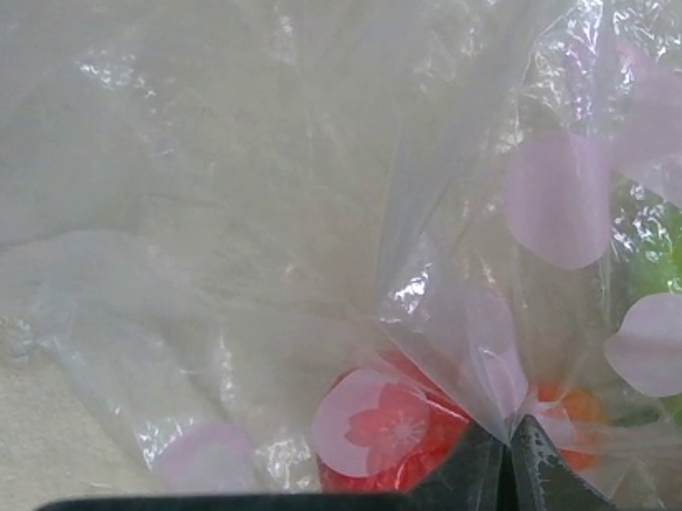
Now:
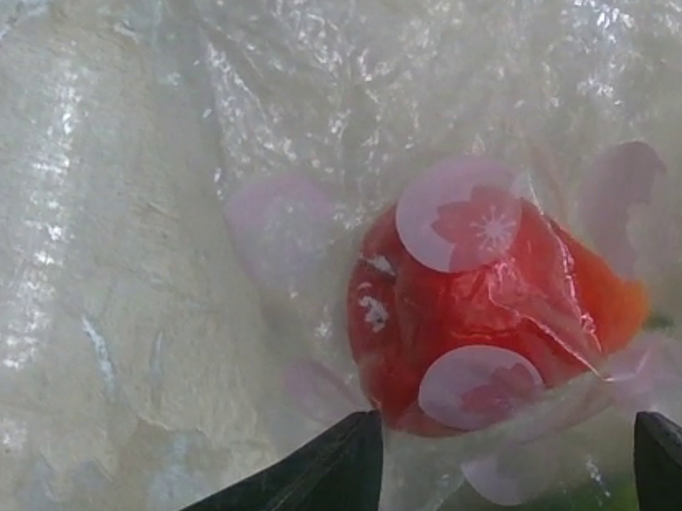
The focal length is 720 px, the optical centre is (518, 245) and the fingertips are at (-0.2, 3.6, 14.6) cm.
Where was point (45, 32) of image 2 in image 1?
out of view
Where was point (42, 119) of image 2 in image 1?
out of view
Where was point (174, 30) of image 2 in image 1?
[48, 340]
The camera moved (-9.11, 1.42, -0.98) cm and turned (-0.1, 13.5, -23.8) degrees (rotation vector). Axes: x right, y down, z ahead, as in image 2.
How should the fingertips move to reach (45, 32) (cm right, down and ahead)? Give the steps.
Match in image 1: out of view, so can't triangulate
Depth by eye ~ 16.7 cm
Right of the camera = (x - centre x) * depth / focal length = (45 - 518) * 16.7 / 720 = -11.0 cm
Down from the camera = (y - centre y) * depth / focal length = (32 - 245) * 16.7 / 720 = -4.9 cm
From the fingertips = (right, down, depth) - fingertips = (-11.0, -4.9, 16.7) - (-0.2, 3.6, 14.6) = (-10.8, -8.5, 2.1) cm
If I closed now, would that point be between the fingertips? no
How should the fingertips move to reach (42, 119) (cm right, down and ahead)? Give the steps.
Match in image 1: out of view, so can't triangulate
Depth by eye ~ 16.9 cm
Right of the camera = (x - centre x) * depth / focal length = (42 - 518) * 16.9 / 720 = -11.2 cm
Down from the camera = (y - centre y) * depth / focal length = (119 - 245) * 16.9 / 720 = -3.0 cm
From the fingertips = (right, down, depth) - fingertips = (-11.2, -3.0, 16.9) - (-0.2, 3.6, 14.6) = (-11.0, -6.6, 2.3) cm
If I closed now, would that point be between the fingertips? no
